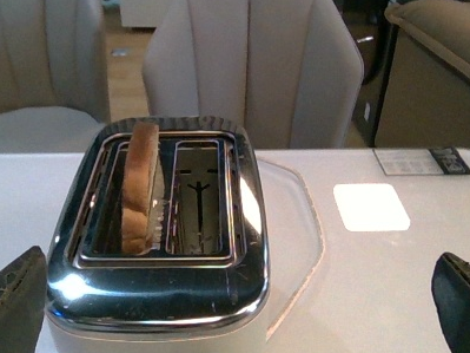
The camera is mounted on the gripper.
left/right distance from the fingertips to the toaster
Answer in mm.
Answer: left by 32 mm
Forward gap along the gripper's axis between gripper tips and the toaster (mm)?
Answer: 112 mm
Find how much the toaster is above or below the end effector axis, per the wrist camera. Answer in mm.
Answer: down by 150 mm
